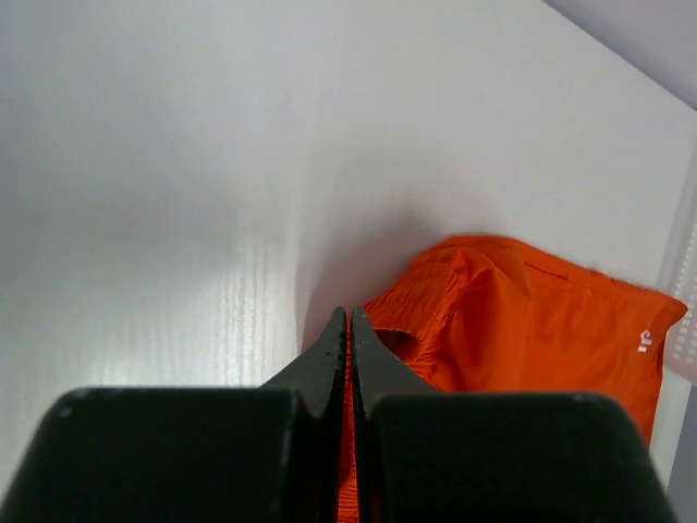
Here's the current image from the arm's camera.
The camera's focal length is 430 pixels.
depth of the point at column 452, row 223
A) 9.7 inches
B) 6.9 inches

A)

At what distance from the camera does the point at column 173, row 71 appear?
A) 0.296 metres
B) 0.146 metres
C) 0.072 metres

B)

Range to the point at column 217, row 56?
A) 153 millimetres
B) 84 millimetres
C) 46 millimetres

A)

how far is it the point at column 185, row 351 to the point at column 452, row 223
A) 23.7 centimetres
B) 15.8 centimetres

B)

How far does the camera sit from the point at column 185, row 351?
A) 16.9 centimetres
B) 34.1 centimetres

A)

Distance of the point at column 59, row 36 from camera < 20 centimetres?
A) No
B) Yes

B)

